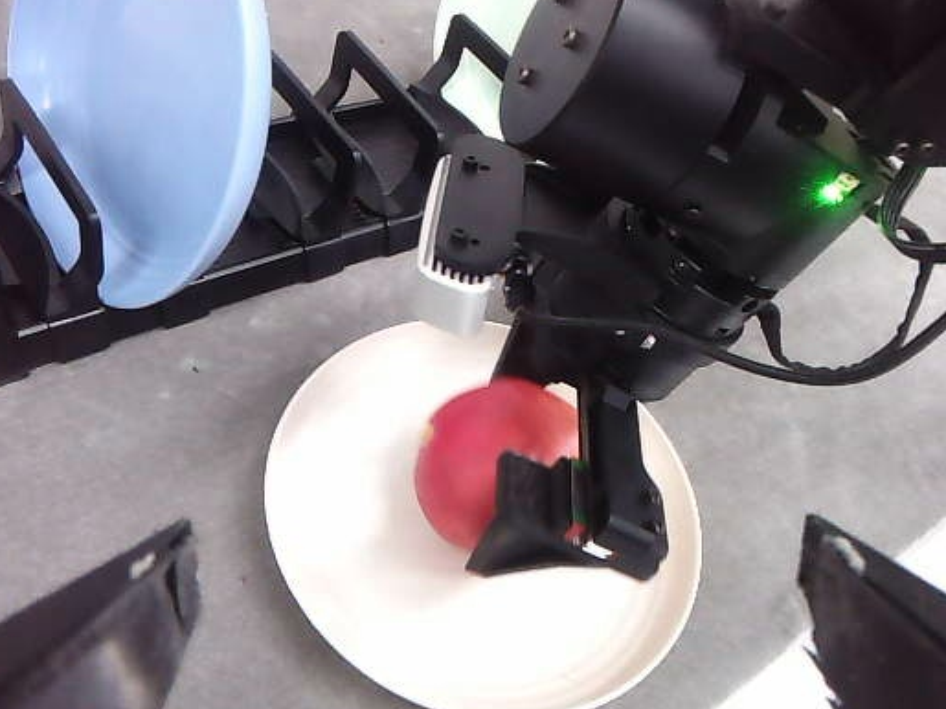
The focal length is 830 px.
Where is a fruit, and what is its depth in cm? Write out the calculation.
Location: (507, 416)
Edge pixels: (421, 508), (551, 394)
Apparent size = sqrt((551 - 421)^2 + (508 - 394)^2) = 173 px
True size ≈ 7.3 cm
Depth = focal length * true size / apparent size = 830 * 7.3 / 173 = 35.0 cm
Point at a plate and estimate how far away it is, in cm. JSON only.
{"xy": [544, 645], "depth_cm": 36.3}
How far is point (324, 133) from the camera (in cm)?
44.8
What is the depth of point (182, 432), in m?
0.387
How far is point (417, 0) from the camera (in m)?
0.698
